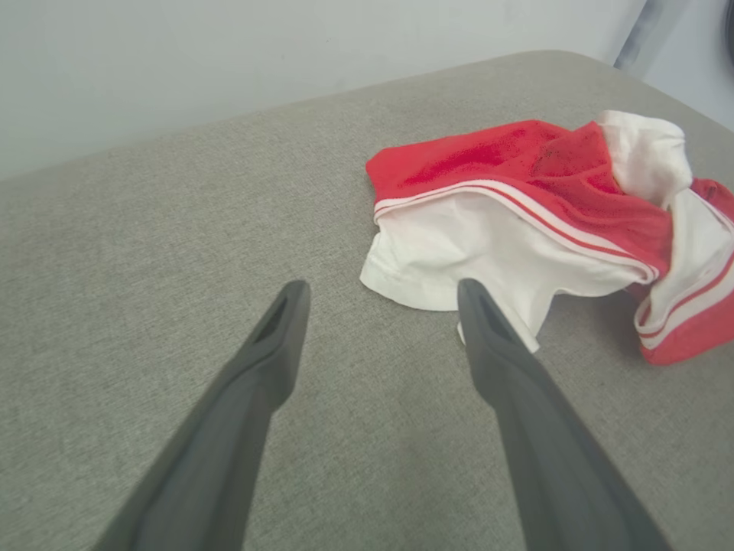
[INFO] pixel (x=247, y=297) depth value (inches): 9
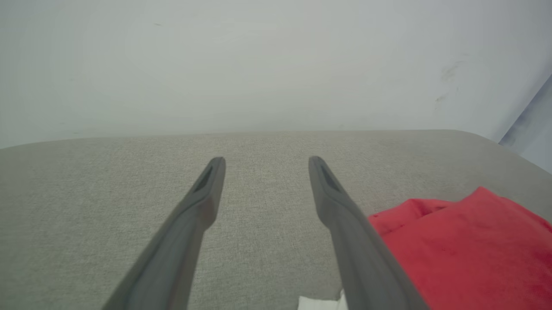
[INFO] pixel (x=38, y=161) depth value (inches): 12
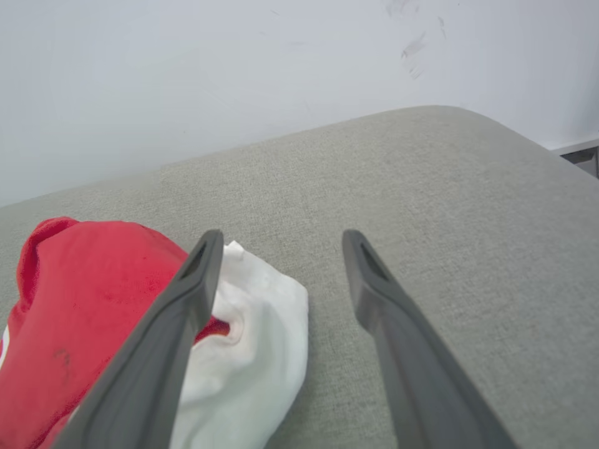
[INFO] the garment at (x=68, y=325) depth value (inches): 5
